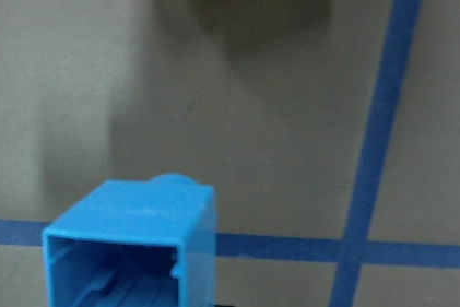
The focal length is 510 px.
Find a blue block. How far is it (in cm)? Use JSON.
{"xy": [130, 255], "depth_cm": 15.8}
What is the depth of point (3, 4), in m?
0.167
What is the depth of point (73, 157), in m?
0.182
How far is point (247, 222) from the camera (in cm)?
19.2
